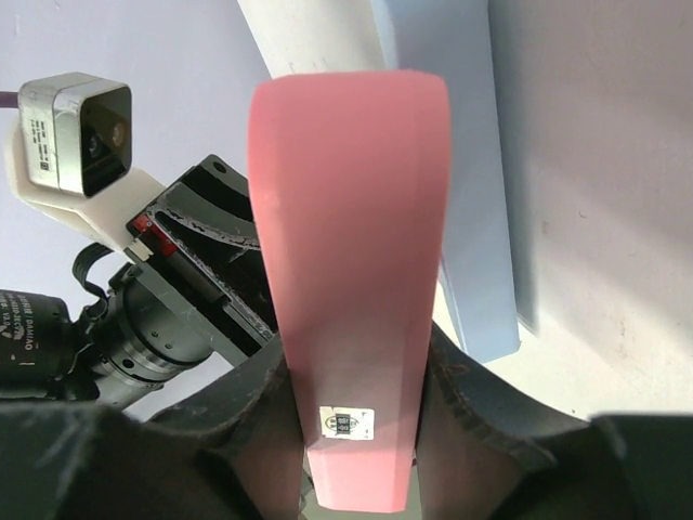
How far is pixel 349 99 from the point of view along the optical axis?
0.228 feet

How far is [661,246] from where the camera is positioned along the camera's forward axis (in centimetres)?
12.3

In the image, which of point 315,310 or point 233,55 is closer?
point 315,310

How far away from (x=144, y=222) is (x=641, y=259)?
0.603 ft

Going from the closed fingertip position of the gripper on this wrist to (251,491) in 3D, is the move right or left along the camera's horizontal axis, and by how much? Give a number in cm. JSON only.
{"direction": "left", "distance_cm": 1.9}

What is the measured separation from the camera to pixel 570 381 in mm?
221

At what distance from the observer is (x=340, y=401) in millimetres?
105

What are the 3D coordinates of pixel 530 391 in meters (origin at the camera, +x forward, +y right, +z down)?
(0.281, 0.113, 0.081)

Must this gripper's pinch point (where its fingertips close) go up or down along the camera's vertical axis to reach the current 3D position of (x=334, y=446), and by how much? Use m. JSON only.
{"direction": "down", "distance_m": 0.029}

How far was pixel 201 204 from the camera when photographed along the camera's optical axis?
20.7 cm

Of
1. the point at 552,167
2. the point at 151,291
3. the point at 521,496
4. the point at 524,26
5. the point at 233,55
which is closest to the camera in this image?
the point at 521,496

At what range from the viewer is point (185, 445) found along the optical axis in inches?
1.77

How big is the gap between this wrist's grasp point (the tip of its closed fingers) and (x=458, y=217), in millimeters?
61

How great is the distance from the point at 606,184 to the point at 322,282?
9.6 cm

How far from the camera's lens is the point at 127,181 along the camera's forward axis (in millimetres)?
209

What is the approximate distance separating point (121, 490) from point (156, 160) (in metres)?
0.69

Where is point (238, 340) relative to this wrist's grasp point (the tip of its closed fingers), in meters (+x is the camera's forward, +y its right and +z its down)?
(0.064, -0.054, 0.018)

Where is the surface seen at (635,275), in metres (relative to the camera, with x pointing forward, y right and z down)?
(0.139, 0.089, 0.005)

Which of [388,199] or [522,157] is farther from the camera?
[522,157]

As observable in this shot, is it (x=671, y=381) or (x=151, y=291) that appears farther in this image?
(x=151, y=291)

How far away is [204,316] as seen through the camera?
0.21 meters

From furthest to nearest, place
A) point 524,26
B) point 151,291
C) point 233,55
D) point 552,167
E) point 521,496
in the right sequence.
point 233,55 → point 151,291 → point 552,167 → point 524,26 → point 521,496

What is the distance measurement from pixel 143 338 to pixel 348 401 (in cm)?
15.6

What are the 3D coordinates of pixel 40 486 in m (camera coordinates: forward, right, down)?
(0.031, -0.020, 0.015)

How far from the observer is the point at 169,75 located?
0.61 meters

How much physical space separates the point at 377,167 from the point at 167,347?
193 millimetres

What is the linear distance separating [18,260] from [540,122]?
71.5 centimetres
